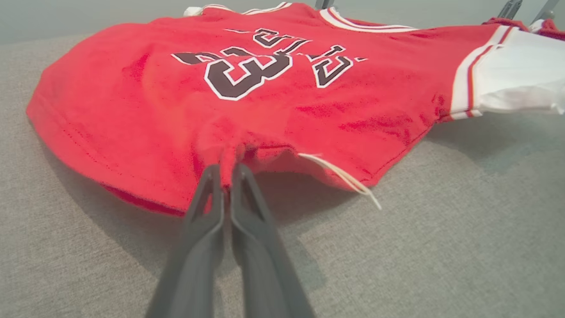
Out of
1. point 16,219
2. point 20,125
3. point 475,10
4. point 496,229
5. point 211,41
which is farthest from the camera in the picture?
point 475,10

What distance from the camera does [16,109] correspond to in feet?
0.672

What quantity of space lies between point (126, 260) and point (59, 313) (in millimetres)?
36

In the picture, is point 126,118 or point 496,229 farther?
point 496,229

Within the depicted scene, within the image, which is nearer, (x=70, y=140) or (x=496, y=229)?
(x=70, y=140)

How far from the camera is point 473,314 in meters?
0.200

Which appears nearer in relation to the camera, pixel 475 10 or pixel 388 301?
pixel 388 301

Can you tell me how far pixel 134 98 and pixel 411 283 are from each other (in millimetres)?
206

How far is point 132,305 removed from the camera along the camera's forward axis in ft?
0.485

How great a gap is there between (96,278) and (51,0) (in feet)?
1.854

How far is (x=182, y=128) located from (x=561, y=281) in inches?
10.49

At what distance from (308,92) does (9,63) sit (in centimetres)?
26.5

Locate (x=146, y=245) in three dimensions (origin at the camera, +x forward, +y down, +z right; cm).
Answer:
(16.6, 4.7, -7.3)

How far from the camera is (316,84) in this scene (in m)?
0.269

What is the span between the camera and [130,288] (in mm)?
151

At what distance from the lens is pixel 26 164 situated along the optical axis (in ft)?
0.581

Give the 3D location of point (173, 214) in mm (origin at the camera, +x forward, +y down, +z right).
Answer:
(165, 30, -58)

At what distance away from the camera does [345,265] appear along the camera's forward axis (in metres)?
0.191

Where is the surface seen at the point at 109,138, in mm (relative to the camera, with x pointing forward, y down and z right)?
(177, -11, -103)

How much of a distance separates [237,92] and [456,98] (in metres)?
0.166

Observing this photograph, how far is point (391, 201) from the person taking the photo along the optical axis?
0.227m

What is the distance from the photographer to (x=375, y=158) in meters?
0.238

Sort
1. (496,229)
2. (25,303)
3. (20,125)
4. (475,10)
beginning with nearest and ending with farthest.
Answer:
(25,303), (20,125), (496,229), (475,10)
